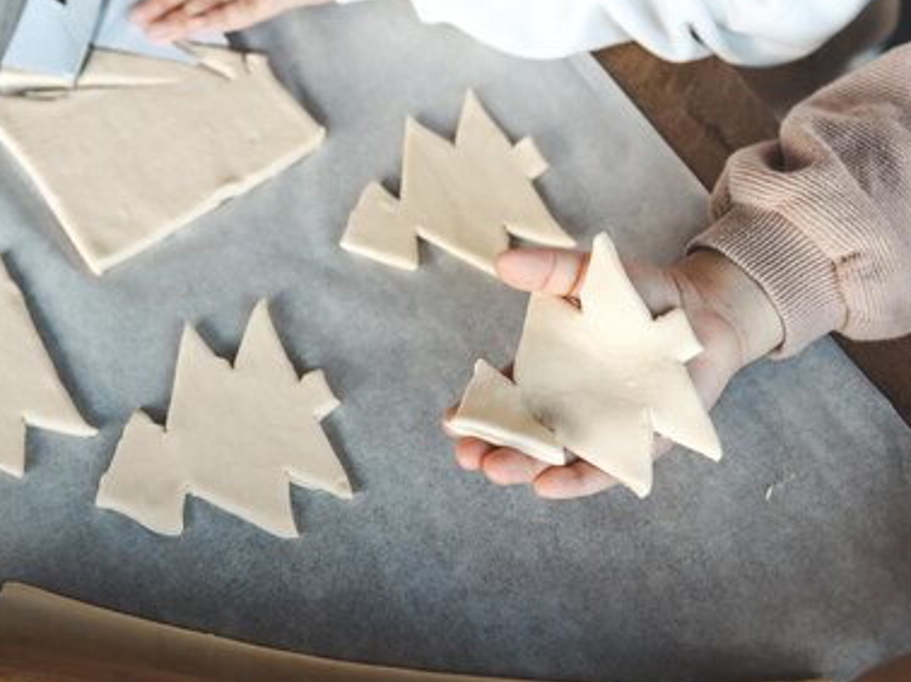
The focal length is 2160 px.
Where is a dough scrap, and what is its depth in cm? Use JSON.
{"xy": [145, 140], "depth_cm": 86.1}
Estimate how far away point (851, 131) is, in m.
0.79
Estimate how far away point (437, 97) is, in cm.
87.6
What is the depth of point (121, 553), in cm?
77.6
